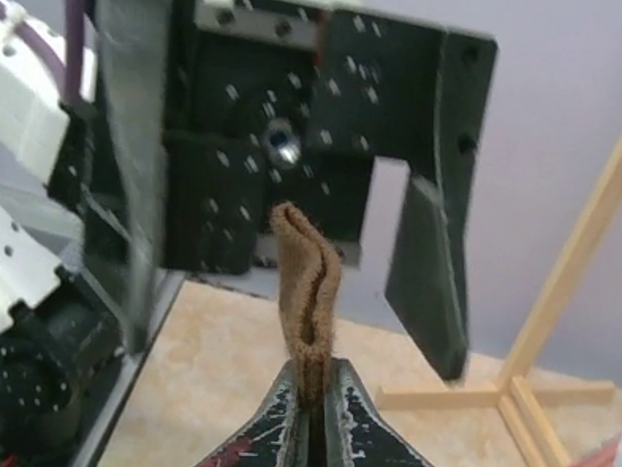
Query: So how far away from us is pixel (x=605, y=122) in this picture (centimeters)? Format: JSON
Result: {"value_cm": 64.9}
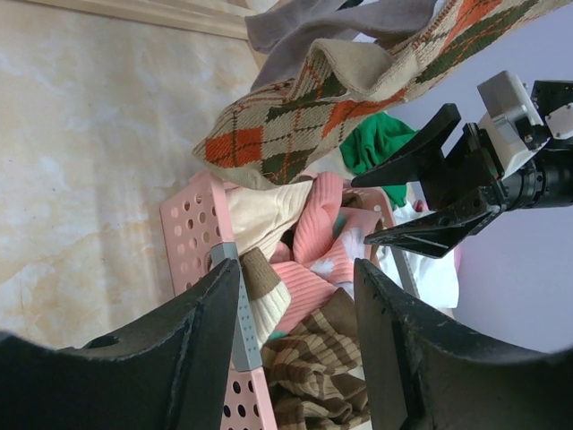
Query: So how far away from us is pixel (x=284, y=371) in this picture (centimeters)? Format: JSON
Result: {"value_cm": 27.4}
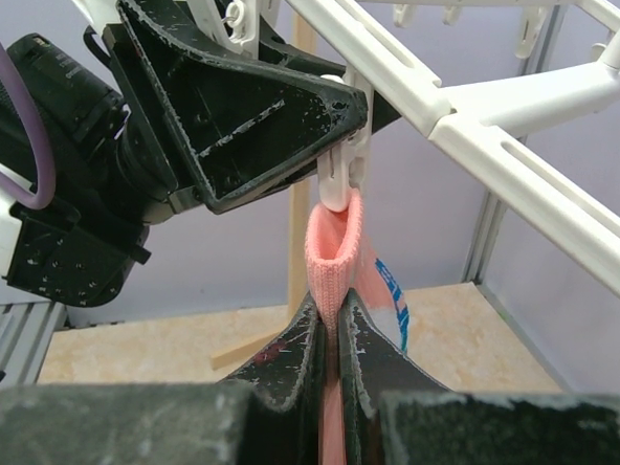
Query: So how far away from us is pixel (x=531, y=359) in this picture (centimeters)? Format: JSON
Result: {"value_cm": 67.4}
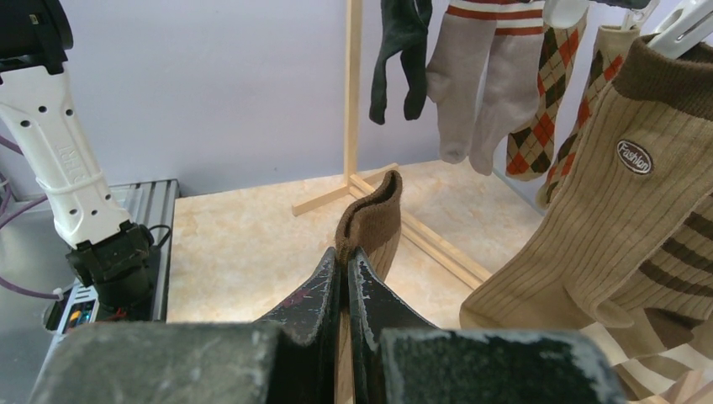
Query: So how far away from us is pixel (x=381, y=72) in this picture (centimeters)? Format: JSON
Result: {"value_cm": 47.9}
